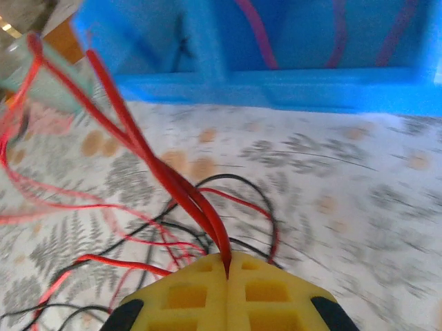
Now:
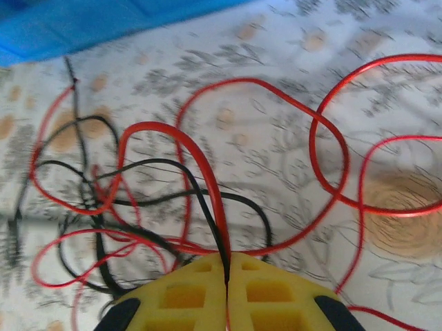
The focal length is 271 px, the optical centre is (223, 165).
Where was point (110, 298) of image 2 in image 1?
hidden
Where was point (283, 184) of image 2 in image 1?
[373, 277]
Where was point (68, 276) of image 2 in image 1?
hidden
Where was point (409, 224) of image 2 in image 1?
out of view
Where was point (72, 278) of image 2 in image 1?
hidden
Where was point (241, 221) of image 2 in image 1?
hidden
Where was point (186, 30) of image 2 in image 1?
[297, 115]
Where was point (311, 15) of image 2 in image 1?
[417, 138]
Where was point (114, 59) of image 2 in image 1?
[225, 119]
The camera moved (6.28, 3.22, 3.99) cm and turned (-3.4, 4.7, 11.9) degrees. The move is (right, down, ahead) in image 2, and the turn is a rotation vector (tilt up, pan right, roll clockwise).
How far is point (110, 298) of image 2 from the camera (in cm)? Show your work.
Same point in image 1: hidden, so can't triangulate
Estimated depth ≈ 17.7 cm
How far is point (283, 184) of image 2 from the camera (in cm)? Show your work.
Same point in image 1: (373, 277)
Lens distortion: small
Without the rotation = (373, 277) rotated by (3.4, -4.7, -11.9) degrees = (360, 226)
Shift in x = 360 - 283 = 77 px
Pixels from centre = 360 - 223 = 137 px
Depth = (focal length · move right - pixels from centre · move ahead) / shift = (271 · 6.28 - 137 · 3.99) / 77 = (1701.88 - 546.63) / 77 = 1155.25 / 77 = 15.0 cm
